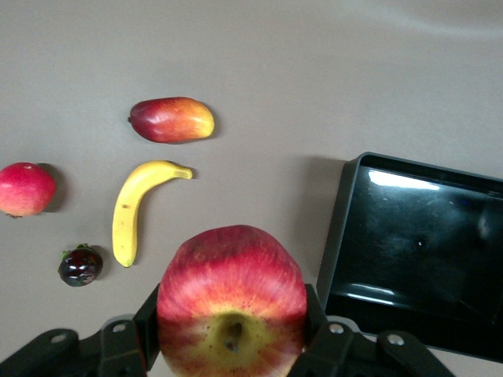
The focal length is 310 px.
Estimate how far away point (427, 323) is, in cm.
47.9
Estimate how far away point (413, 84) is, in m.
0.475
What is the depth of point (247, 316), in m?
0.124
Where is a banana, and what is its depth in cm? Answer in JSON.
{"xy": [132, 210], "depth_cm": 46.4}
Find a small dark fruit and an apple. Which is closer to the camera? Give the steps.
Small dark fruit: pixel (81, 266), depth ≈ 46.8 cm
Apple: pixel (232, 291), depth ≈ 12.1 cm
Depths: 12.1 < 46.8
Closer: apple
